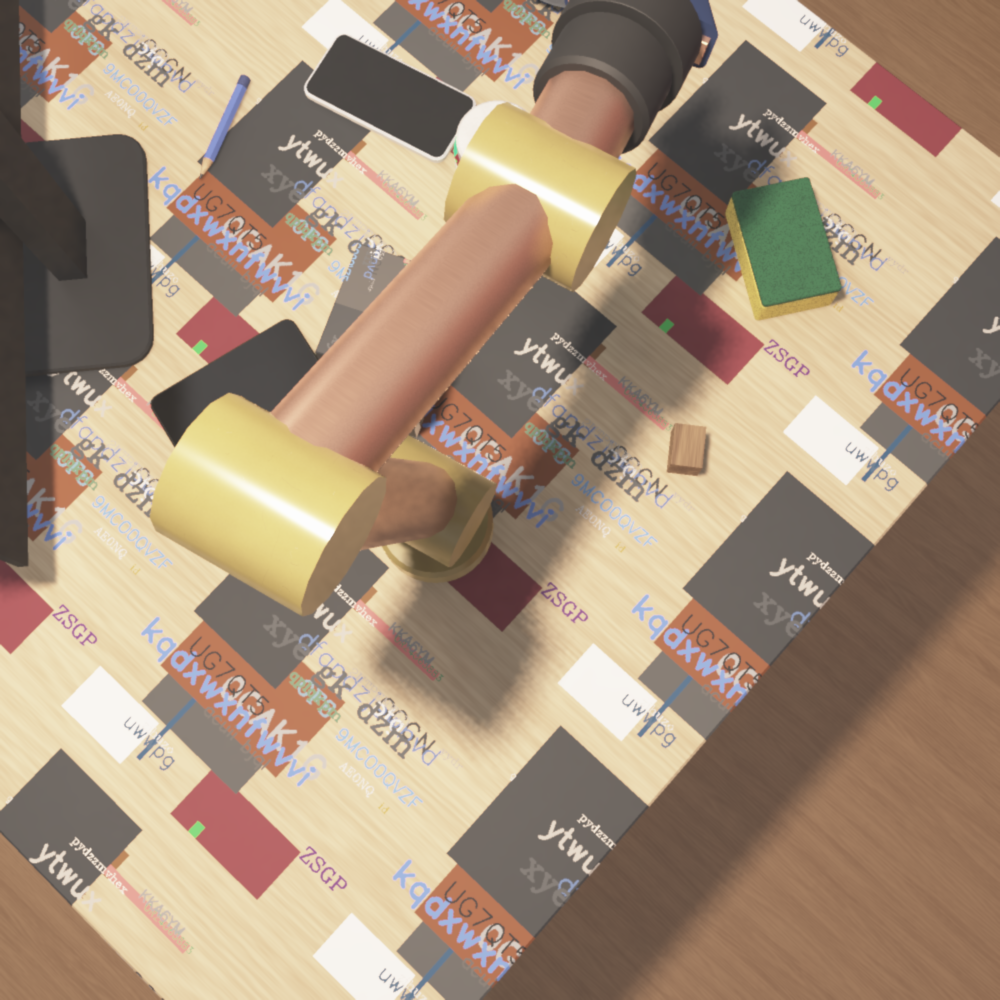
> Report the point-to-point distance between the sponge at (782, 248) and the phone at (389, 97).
0.379 metres
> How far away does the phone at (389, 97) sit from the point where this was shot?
1.132 metres
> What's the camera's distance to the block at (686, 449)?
1.037 metres
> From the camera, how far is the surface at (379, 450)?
0.583 metres
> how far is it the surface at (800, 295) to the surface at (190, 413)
0.529 metres
